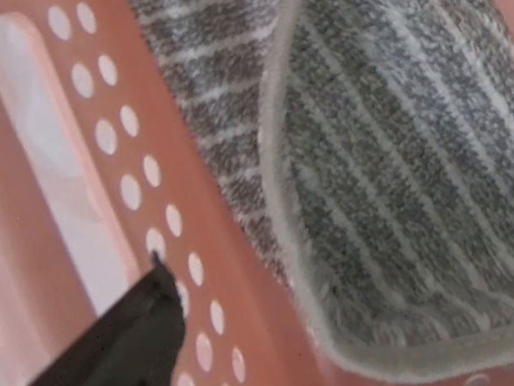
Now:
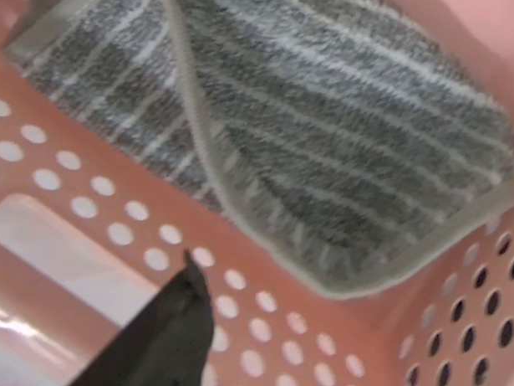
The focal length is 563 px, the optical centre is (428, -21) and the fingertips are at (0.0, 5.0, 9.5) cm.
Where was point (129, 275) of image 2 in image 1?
[97, 193]
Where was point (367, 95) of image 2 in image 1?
[442, 129]
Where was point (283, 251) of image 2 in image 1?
[301, 263]
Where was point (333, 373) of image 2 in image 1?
out of view
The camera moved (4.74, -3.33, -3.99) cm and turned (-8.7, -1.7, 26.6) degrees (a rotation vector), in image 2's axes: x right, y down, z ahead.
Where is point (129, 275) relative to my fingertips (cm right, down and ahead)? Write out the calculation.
Match in image 1: (97, 193)
Lens distortion: small
With the camera's turn undone = (97, 193) rotated by (8.7, 1.7, -26.6) degrees = (239, 211)
Disparity in x = 239 - 129 = 110 px
Pixels from centre = 239 - 428 = -189 px
Depth = (focal length * move right - pixels from centre * move ahead) / disparity = (563 * 4.74 - (-189) * (-3.99)) / 110 = (2668.62 - 754.11) / 110 = 1914.51 / 110 = 17.4 cm
Right of the camera ~ -9.2 cm
Down from the camera ~ 8.6 cm
From the fingertips = (right, down, depth) - fingertips = (-9.2, 8.6, 17.4) - (0.0, 5.0, 9.5) = (-9.2, 3.6, 7.9) cm
Between the fingers? no
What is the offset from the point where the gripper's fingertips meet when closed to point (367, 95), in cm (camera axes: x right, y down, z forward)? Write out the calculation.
Match in image 1: (442, 129)
Lens distortion: small
With the camera's turn undone = (442, 129) rotated by (8.7, 1.7, -26.6) degrees = (503, 18)
Disparity in x = 503 - 367 = 136 px
Pixels from centre = 503 - 428 = 75 px
Depth = (focal length * move right - pixels from centre * move ahead) / disparity = (563 * 4.74 - 75 * (-3.99)) / 136 = (2668.62 - (-299.25)) / 136 = 2967.87 / 136 = 21.8 cm
Right of the camera ~ -2.4 cm
Down from the camera ~ 4.2 cm
From the fingertips = (right, down, depth) - fingertips = (-2.4, 4.2, 21.8) - (0.0, 5.0, 9.5) = (-2.4, -0.8, 12.3) cm
Between the fingers? no
